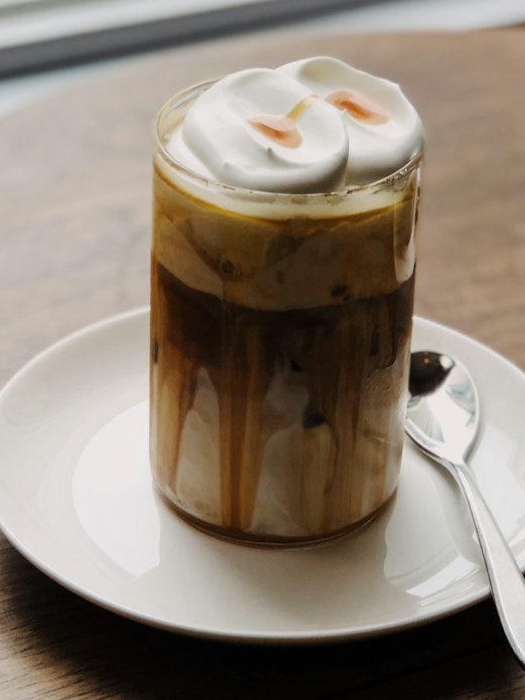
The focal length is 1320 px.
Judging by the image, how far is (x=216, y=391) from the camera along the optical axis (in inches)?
19.1

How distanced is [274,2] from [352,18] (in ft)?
0.30

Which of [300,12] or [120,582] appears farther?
[300,12]

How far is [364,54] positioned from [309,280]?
1.68 feet

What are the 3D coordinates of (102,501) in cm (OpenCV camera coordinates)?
(-6, 6, 53)

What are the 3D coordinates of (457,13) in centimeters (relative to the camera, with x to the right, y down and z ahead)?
(21, -35, 137)

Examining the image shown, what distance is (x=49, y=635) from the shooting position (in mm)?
484

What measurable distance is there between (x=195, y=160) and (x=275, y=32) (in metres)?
0.91

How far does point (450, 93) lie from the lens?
0.90m

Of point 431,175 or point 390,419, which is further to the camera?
point 431,175

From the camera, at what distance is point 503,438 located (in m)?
0.56

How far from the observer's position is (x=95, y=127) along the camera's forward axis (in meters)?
0.85

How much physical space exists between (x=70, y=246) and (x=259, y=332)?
28 centimetres

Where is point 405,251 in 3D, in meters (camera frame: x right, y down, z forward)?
(0.05, -0.04, 0.48)

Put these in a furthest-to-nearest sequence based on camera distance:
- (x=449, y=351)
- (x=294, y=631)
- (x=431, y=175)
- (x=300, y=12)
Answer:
(x=300, y=12) > (x=431, y=175) > (x=449, y=351) > (x=294, y=631)

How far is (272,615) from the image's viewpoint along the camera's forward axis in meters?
0.47

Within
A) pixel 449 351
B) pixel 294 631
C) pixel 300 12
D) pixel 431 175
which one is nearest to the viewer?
pixel 294 631

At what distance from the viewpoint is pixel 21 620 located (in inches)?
19.2

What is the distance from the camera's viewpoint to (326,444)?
0.49 metres

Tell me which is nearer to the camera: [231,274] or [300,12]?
[231,274]

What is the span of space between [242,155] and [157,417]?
119 mm

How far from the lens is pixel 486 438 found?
56cm

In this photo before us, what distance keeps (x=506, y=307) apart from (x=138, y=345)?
19 cm
